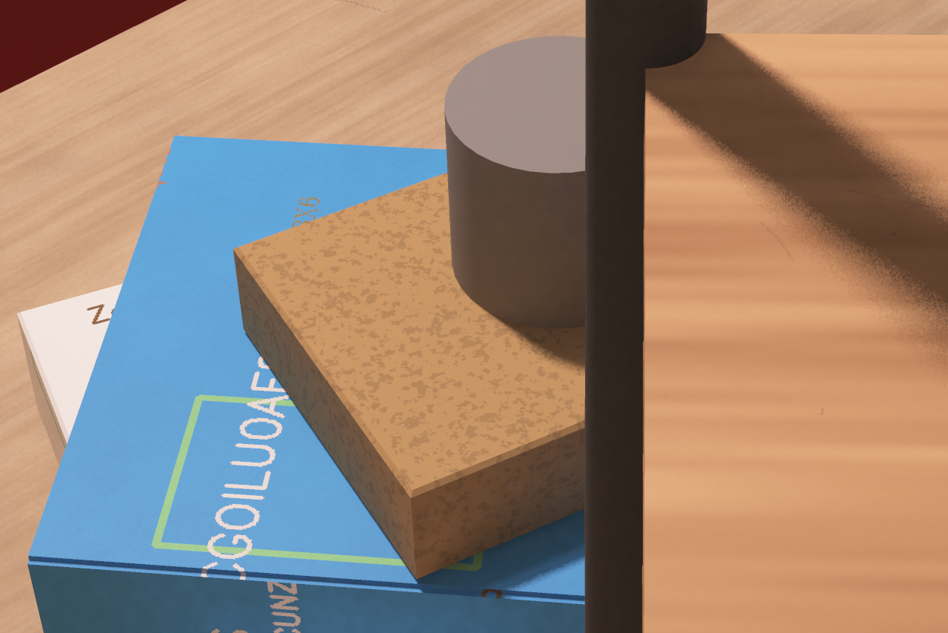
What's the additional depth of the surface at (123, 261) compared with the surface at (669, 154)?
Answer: Along the optical axis, the surface at (123, 261) lies beyond the surface at (669, 154) by 30.8 centimetres.
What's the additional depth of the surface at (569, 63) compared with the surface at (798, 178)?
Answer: Along the optical axis, the surface at (569, 63) lies beyond the surface at (798, 178) by 18.2 centimetres.
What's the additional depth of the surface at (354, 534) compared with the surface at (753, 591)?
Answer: Along the optical axis, the surface at (354, 534) lies beyond the surface at (753, 591) by 21.6 centimetres.
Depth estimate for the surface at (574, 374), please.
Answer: The distance from the camera to the surface at (574, 374) comes out to 39.7 centimetres.
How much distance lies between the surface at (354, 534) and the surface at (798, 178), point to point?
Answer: The actual distance between the surface at (354, 534) and the surface at (798, 178) is close to 19.2 centimetres.
